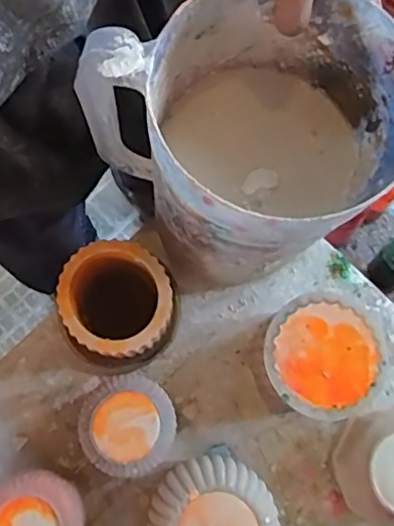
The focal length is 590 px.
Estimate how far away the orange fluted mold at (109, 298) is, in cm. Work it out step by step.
Edges: (117, 240), (117, 372)
Physical span ≈ 11.0 cm
Span in the image = 372 - 240 = 132 px
Depth = focal length × physical span / span in the image = 590 × 11.0 / 132 = 49.2 cm
